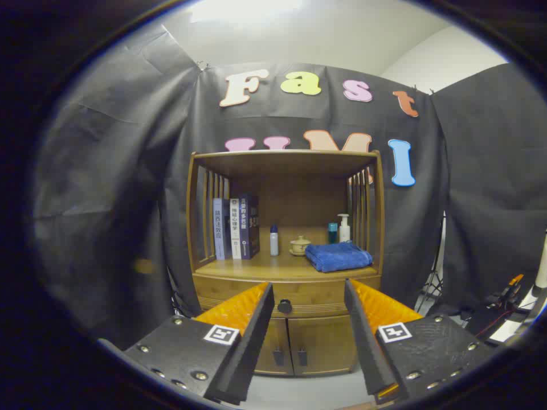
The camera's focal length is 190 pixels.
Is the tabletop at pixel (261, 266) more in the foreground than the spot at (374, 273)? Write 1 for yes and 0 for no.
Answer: 0
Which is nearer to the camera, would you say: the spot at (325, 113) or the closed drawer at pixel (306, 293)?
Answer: The closed drawer at pixel (306, 293)
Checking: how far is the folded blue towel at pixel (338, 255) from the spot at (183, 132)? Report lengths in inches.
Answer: 38.9 in
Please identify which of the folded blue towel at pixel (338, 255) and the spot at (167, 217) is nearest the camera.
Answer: The folded blue towel at pixel (338, 255)
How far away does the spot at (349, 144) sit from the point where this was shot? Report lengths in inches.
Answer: 33.2 in
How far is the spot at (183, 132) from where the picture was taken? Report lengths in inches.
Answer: 33.6 in
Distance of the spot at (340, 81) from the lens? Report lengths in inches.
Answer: 34.3 in
